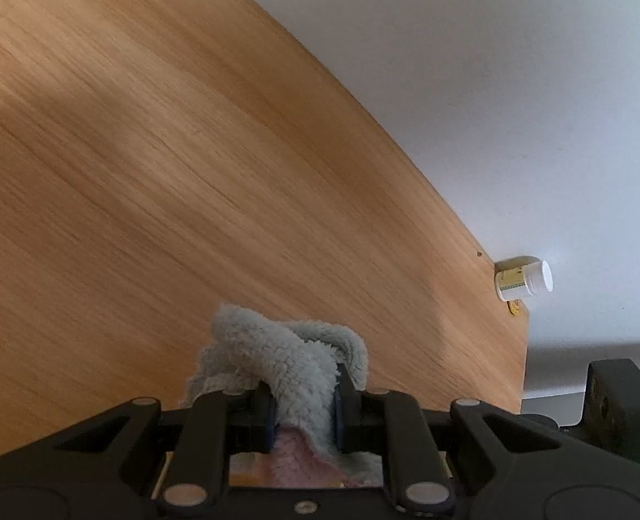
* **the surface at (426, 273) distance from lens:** 37.8 cm.
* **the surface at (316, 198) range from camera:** 30.2 cm.
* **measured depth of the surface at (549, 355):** 61.9 cm.
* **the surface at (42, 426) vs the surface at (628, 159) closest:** The surface at (42, 426).
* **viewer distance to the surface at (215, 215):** 24.0 cm.
